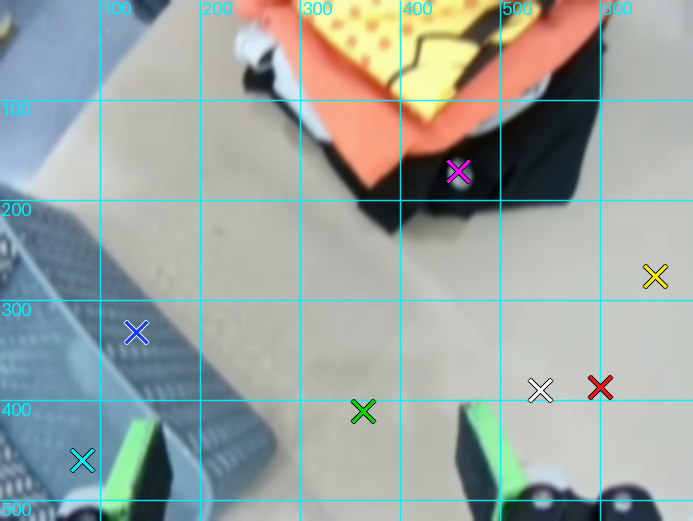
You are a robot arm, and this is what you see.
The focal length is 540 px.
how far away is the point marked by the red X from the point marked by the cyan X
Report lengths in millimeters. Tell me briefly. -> 406 mm or so.
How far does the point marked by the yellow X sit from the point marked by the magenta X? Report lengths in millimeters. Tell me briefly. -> Estimated: 163 mm.
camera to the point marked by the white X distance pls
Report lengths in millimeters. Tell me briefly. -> Looks like 335 mm.
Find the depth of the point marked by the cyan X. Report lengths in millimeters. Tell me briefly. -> Roughly 394 mm.
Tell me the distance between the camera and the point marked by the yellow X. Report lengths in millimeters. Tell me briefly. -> Close to 326 mm.
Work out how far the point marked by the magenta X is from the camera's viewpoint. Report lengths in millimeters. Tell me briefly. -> 296 mm or so.
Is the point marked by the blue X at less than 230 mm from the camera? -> Nope.
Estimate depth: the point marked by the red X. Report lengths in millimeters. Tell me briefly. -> About 326 mm from the camera.
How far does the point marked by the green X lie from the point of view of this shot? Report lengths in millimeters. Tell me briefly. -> Roughly 357 mm.
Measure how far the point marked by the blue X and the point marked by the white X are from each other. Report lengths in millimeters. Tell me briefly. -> ~269 mm
